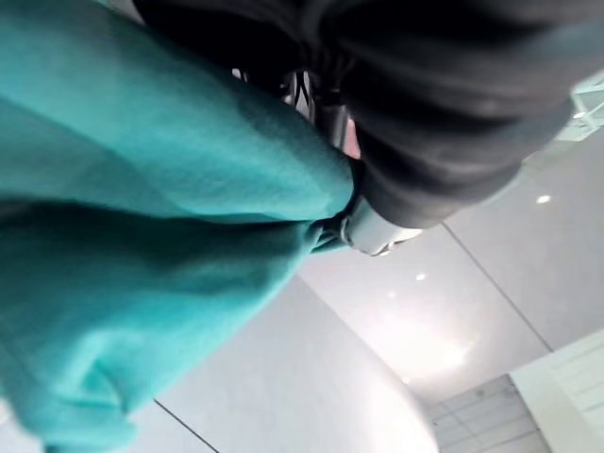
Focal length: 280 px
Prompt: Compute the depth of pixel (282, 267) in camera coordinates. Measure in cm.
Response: It's 8.1 centimetres away.

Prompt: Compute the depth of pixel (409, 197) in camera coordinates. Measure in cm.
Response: The depth is 6.7 centimetres.

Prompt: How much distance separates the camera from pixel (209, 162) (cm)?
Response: About 5.9 centimetres from the camera.

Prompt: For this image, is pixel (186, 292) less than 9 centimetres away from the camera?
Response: yes

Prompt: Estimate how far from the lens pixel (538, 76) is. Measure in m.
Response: 0.039 metres from the camera.

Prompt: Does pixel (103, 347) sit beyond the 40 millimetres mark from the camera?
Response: yes

